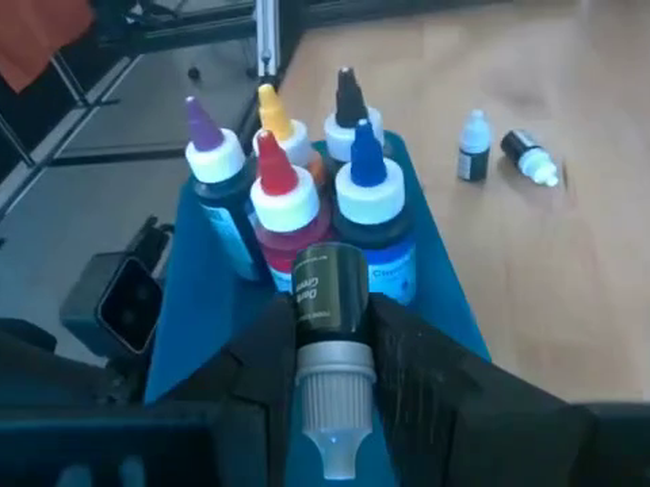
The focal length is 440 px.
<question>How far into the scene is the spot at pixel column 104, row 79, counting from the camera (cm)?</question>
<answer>260.6 centimeters</answer>
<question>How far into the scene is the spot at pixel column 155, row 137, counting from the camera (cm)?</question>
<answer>207.2 centimeters</answer>
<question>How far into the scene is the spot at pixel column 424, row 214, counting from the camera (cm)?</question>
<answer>19.8 centimeters</answer>
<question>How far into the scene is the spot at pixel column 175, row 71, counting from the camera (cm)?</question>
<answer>255.4 centimeters</answer>
